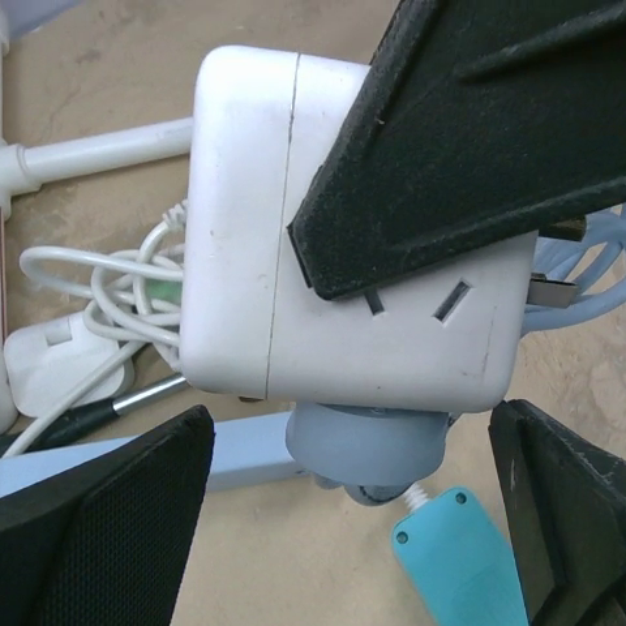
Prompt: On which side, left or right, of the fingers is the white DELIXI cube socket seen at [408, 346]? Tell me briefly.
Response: Right.

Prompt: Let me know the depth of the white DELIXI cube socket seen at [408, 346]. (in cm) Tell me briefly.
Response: 9.0 cm, roughly.

